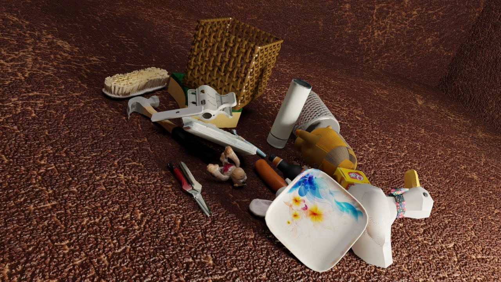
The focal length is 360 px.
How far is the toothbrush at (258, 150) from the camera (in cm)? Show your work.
Edges: (231, 130), (265, 157)
Actual span across the view ≈ 13.8 cm
Span in the image = √((265 - 231)² + (157 - 130)²) = 43 px
Depth = focal length × actual span / span in the image = 360 × 13.8 / 43 = 115.5 cm
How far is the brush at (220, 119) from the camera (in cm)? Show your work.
Edges: (168, 82), (236, 124)
Actual span across the view ≈ 27.4 cm
Span in the image = √((236 - 168)² + (124 - 82)²) = 80 px
Depth = focal length × actual span / span in the image = 360 × 27.4 / 80 = 123.3 cm
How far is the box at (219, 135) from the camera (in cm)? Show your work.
Edges: (182, 120), (256, 151)
Actual span across the view ≈ 23.0 cm
Span in the image = √((256 - 182)² + (151 - 120)²) = 80 px
Depth = focal length × actual span / span in the image = 360 × 23.0 / 80 = 103.5 cm
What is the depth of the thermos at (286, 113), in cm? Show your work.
Edges: (304, 80), (274, 147)
Actual span across the view ≈ 23.5 cm
Span in the image = √((304 - 274)² + (147 - 80)²) = 73 px
Depth = focal length × actual span / span in the image = 360 × 23.5 / 73 = 115.9 cm
